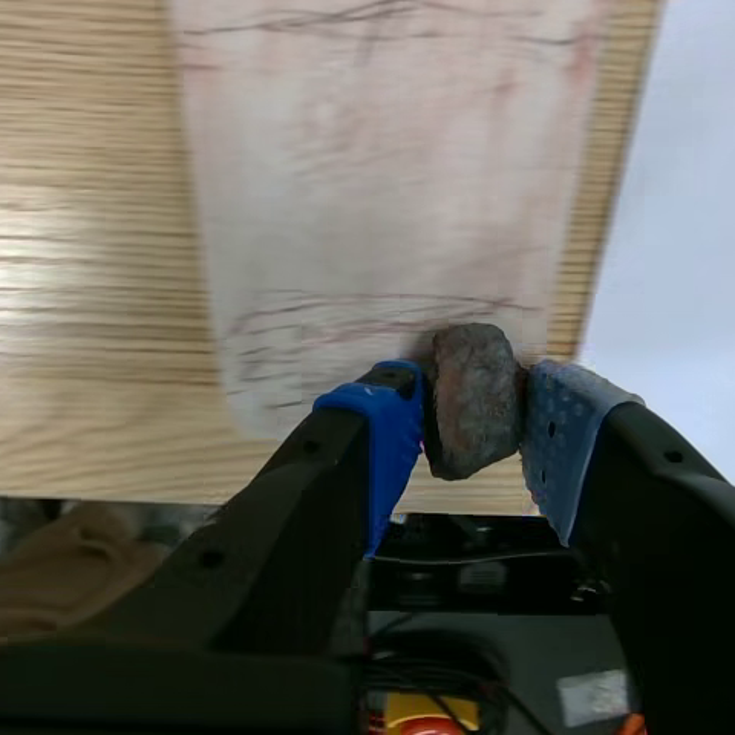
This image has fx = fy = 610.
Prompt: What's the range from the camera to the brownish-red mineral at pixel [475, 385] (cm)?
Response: It's 13.7cm away.

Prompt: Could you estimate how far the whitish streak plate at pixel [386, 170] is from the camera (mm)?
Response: About 106mm.

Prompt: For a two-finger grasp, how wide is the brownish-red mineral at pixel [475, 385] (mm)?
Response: Around 22mm, I'd say.

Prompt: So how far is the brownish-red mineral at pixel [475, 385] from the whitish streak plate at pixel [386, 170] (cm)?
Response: Approximately 5.3cm.

